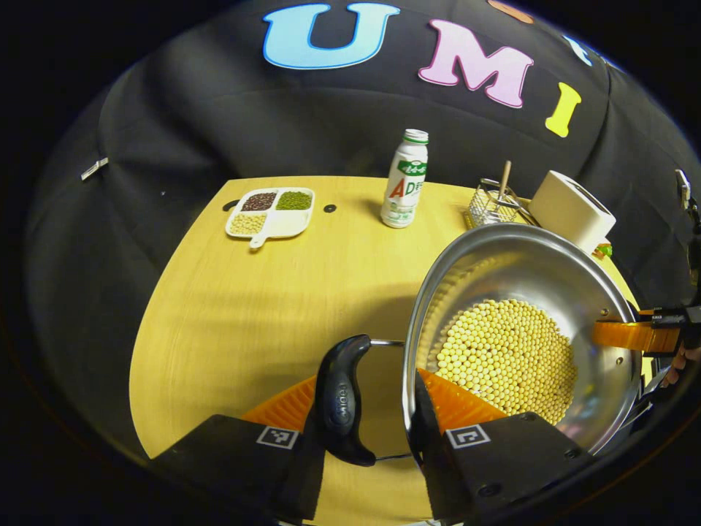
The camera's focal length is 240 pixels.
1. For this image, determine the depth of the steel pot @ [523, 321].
About 20 cm.
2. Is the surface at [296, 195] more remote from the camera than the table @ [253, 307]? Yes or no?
Yes.
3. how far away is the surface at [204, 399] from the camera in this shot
About 20 cm.
